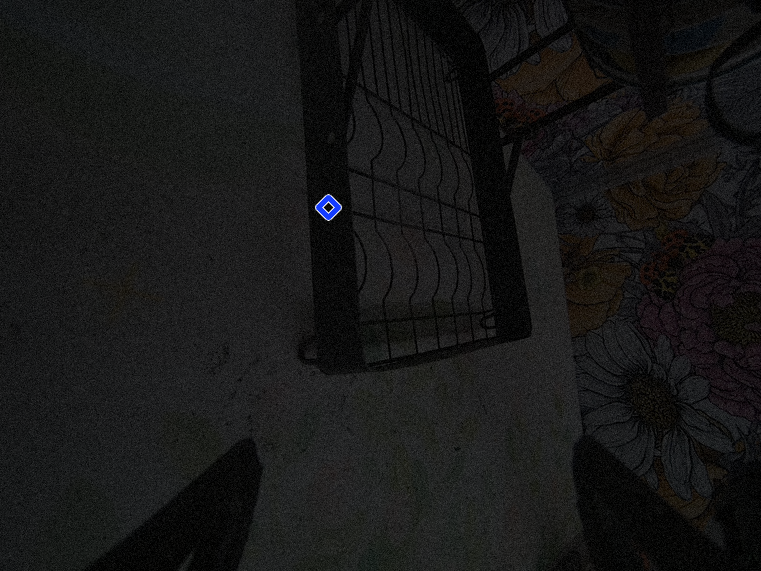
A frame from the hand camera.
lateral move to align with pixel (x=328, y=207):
left by 59mm
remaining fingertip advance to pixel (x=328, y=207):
156mm
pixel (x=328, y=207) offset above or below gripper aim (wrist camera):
up by 28mm
